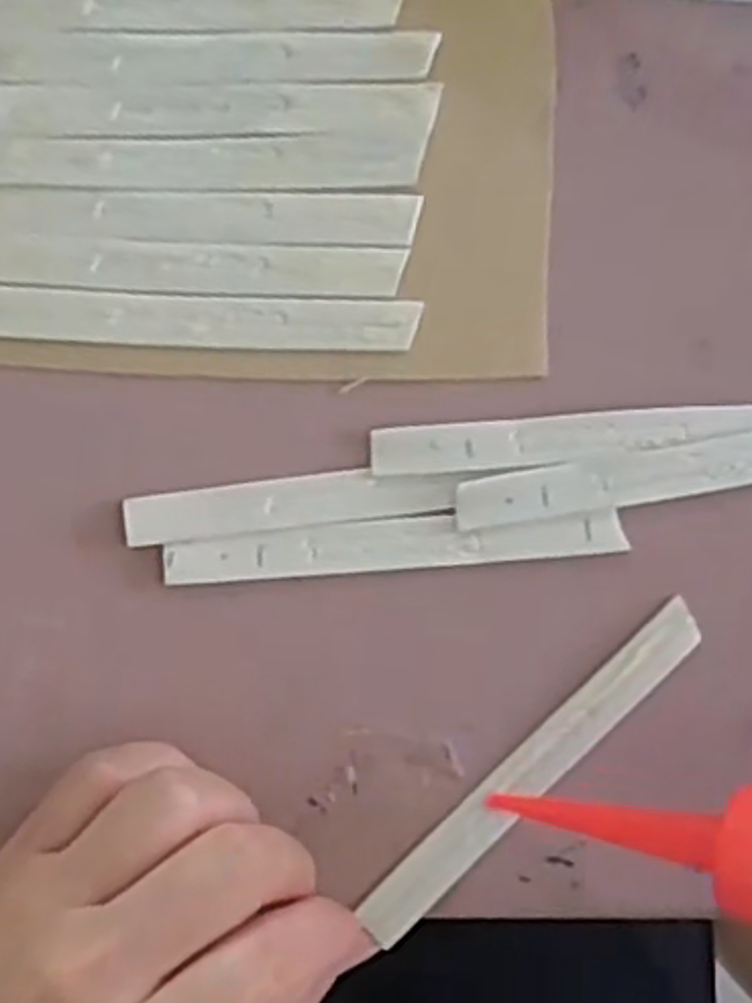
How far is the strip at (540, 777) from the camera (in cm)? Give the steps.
Opposite edges: (369, 933), (692, 614)
Real size ≈ 11.7 cm
Size in the image = √((692 - 369)² + (933 - 614)²) = 454 px
Focal length ≈ 1140 px
Depth = focal length · real size / size in the image = 1140 · 11.7 / 454 = 29.4 cm
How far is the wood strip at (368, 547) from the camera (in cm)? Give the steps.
Opposite edges: (161, 565), (622, 529)
Real size ≈ 11.8 cm
Size in the image = √((622 - 161)² + (565 - 529)²) = 462 px
Depth = focal length · real size / size in the image = 1140 · 11.8 / 462 = 29.1 cm
